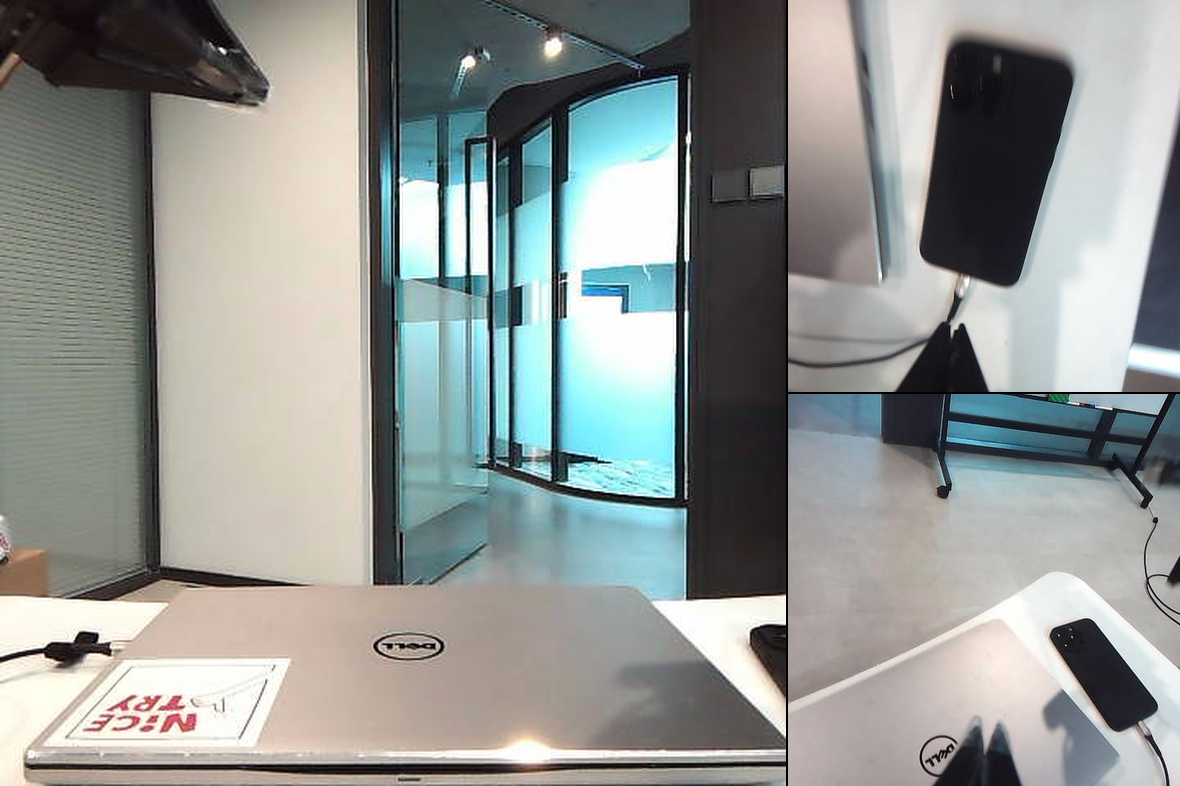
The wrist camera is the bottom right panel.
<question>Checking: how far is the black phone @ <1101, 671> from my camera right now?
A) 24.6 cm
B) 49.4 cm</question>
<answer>B</answer>
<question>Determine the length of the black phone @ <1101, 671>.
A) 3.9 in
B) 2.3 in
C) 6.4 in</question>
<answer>C</answer>
